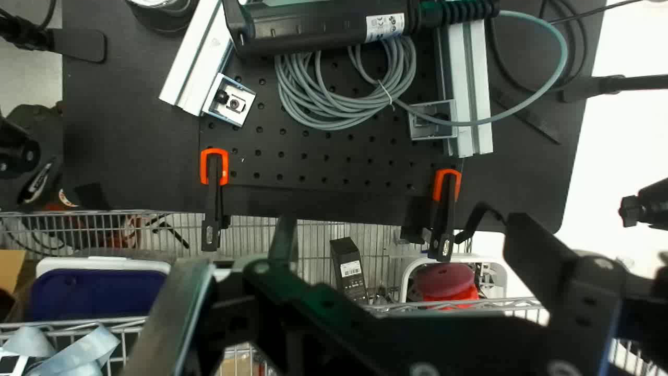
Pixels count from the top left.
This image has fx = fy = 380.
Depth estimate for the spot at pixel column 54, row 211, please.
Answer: 101.1 cm
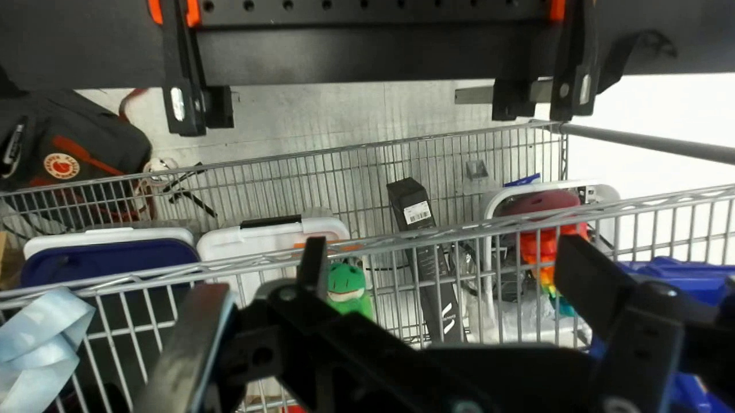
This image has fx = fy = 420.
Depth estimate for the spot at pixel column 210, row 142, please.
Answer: 100.5 cm
